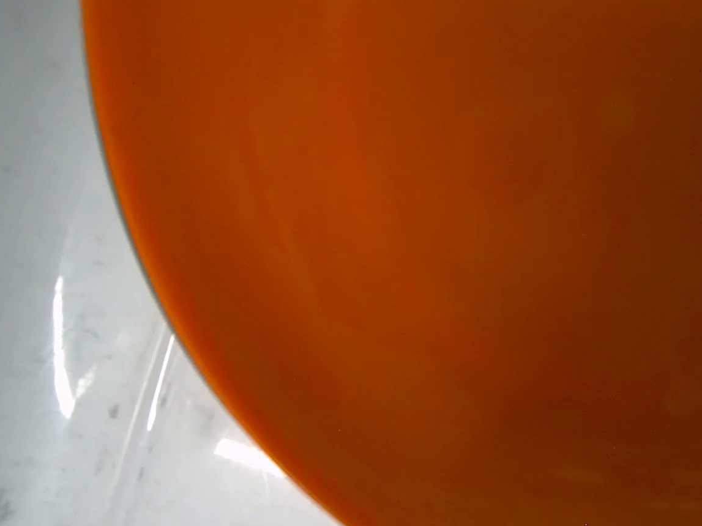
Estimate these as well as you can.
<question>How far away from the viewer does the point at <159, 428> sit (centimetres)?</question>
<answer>11.4 cm</answer>
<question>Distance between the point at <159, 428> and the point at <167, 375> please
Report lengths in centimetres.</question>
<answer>1.5 cm</answer>
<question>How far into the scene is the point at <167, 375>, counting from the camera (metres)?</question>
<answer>0.111 m</answer>
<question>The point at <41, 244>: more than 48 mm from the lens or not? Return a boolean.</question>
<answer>true</answer>
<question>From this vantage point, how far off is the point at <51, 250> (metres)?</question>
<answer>0.112 m</answer>
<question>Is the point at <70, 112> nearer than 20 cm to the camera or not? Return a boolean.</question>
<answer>true</answer>
